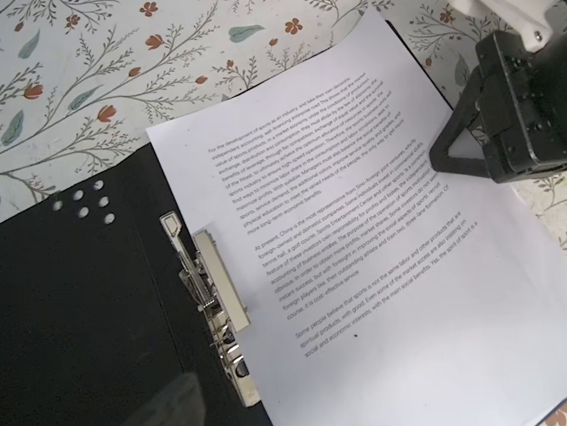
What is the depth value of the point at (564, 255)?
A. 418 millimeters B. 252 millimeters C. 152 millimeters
B.
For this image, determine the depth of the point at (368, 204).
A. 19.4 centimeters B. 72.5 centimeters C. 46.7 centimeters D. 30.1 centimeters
D.
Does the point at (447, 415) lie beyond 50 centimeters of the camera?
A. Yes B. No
B.
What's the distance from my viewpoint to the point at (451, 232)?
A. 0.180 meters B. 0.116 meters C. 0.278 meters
C.
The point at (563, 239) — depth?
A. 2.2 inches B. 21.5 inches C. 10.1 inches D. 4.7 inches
C.
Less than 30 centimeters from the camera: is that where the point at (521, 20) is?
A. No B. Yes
B.
